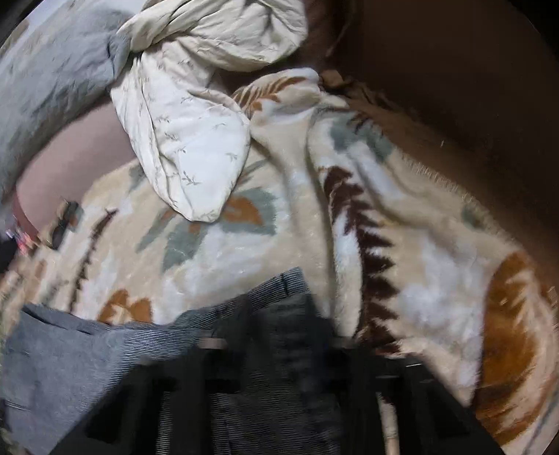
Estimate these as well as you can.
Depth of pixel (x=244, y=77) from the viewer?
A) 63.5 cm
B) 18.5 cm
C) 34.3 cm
C)
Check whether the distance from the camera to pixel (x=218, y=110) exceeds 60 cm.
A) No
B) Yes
A)
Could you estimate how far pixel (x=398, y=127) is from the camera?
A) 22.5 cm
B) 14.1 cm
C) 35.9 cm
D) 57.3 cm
A)
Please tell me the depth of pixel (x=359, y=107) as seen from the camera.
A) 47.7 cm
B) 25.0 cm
B)
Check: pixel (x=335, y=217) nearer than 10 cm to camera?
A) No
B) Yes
A)
